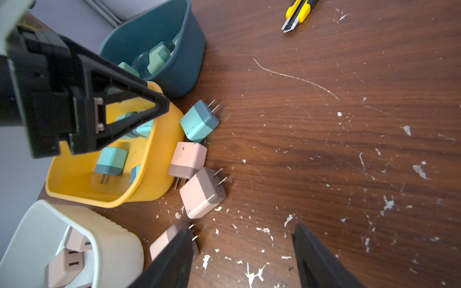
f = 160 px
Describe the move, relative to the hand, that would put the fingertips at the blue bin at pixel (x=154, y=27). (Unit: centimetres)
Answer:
left by 17.8, up by 14.3, forward by 34.0
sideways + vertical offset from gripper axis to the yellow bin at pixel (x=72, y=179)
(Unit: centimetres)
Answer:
left by 33.3, down by 11.4
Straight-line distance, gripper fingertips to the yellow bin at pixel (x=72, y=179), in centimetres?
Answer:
40.2
